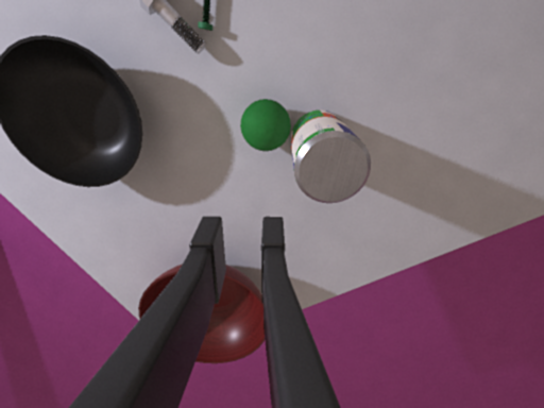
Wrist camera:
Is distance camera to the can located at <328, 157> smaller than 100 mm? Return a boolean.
False
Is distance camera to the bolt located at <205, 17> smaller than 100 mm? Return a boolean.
False
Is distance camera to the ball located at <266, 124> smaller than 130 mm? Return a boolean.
False
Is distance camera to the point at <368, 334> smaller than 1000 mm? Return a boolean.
False
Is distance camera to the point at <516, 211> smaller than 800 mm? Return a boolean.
True
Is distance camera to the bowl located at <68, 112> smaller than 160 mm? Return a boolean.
False
